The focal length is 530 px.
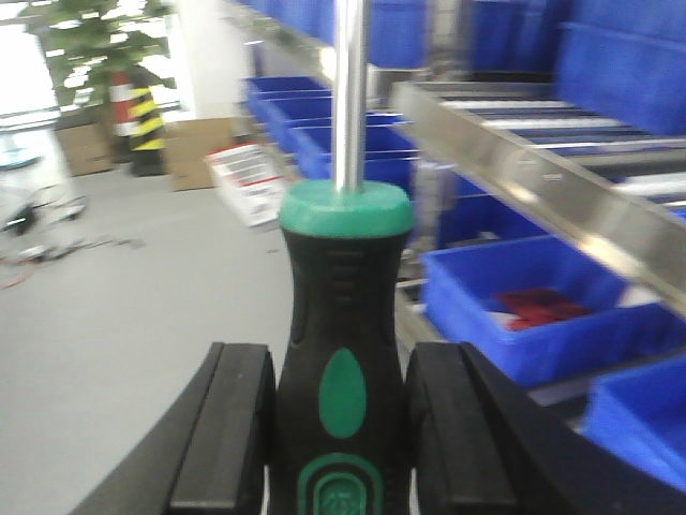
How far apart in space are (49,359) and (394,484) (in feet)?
6.710

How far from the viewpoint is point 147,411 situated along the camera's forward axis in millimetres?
1623

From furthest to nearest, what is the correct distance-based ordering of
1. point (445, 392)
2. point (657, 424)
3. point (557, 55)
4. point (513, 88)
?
1. point (557, 55)
2. point (513, 88)
3. point (657, 424)
4. point (445, 392)

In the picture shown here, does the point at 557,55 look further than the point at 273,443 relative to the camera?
Yes

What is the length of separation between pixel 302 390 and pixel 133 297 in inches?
86.99

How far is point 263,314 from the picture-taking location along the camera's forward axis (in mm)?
2001

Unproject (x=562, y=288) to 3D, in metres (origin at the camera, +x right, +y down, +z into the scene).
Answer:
(0.625, 0.137, 1.508)

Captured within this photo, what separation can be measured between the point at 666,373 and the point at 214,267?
1.741 m

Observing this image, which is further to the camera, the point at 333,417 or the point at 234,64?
the point at 234,64

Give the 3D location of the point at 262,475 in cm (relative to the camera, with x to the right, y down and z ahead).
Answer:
(-1.4, 4.1, 9.2)

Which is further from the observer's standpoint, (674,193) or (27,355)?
(27,355)

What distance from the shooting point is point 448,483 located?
7.6cm

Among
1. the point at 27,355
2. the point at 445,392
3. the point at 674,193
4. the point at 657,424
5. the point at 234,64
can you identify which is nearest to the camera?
the point at 445,392

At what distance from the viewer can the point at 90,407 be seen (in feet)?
5.416

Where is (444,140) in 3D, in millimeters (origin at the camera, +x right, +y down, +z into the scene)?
(197, -190, 1016)

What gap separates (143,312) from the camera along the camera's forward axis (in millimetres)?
2057

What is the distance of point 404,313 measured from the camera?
138.8 centimetres

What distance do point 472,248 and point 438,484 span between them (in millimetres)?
1323

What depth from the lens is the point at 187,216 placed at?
108.36 inches

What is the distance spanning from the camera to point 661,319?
3.981 feet

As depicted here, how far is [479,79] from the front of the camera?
4.355 feet

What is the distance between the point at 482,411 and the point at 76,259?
8.635 ft

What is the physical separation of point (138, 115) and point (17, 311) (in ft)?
4.774
